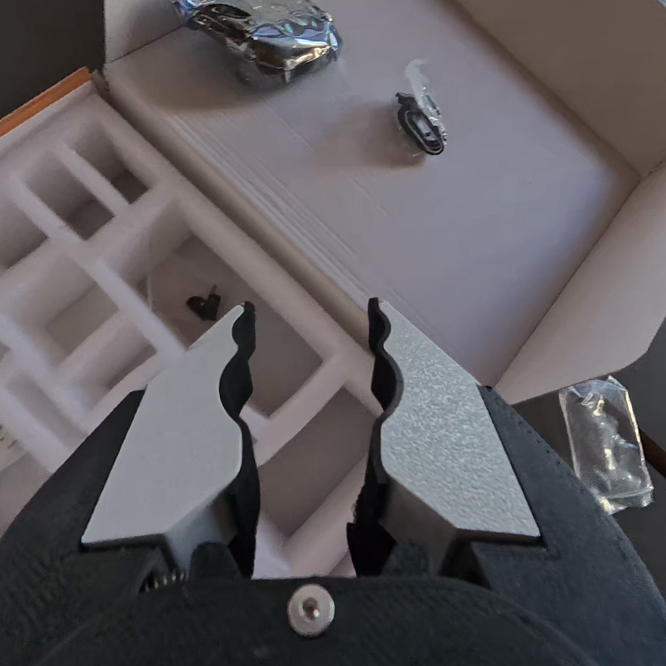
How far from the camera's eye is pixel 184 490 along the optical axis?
68 millimetres

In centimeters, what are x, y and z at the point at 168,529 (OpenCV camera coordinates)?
(-2.7, 3.2, 6.2)

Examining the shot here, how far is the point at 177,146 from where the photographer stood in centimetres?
24.6

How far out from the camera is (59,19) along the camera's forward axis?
0.333 meters

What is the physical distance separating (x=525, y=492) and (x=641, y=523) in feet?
1.234

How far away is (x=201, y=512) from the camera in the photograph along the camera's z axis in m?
0.064

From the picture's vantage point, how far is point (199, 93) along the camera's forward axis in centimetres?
25.5

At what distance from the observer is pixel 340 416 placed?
0.298 metres

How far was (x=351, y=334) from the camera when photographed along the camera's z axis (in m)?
0.250

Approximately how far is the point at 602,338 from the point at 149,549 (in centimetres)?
22.9

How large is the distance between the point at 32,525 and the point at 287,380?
9.14 inches

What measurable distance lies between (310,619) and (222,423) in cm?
4.2

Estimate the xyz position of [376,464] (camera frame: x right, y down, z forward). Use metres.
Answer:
(0.008, 0.025, 0.075)

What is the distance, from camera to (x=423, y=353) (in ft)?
0.348

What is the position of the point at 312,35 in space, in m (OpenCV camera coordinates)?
(-0.015, -0.196, 0.261)

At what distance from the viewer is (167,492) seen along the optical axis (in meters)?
0.067

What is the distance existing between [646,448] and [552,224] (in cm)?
22.7
